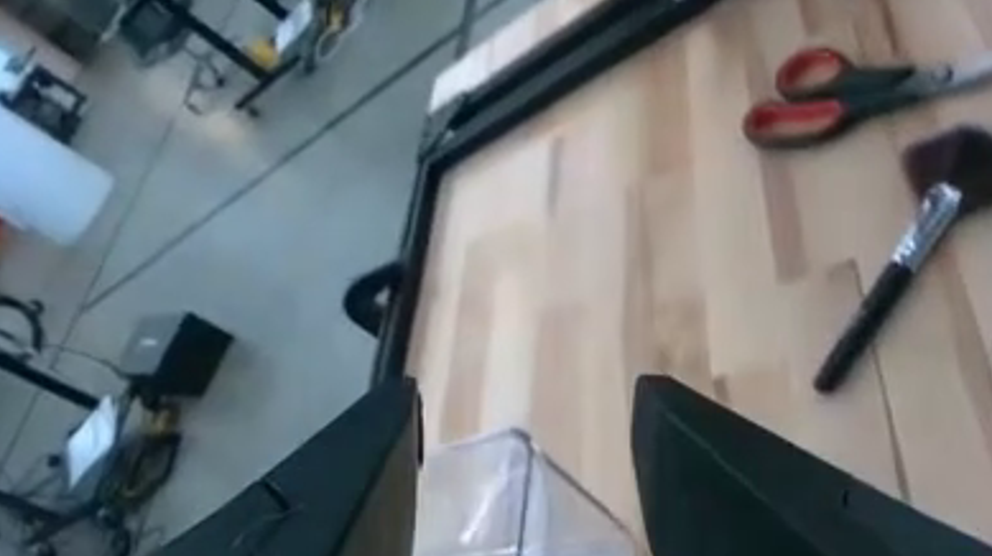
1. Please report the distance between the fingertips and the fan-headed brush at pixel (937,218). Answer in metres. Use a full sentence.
The Euclidean distance from the gripper fingertips to the fan-headed brush at pixel (937,218) is 0.357 m.
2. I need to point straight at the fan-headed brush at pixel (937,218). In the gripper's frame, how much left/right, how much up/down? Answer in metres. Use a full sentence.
Aligning the claw with the fan-headed brush at pixel (937,218) in gripper coordinates takes 0.218 m right and 0.057 m down.
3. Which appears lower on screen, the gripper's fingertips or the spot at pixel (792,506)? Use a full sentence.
In the picture, the spot at pixel (792,506) appears lower than the gripper's fingertips.
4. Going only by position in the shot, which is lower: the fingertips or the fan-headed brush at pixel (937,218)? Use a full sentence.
In the shot, the fingertips appear lower than the fan-headed brush at pixel (937,218).
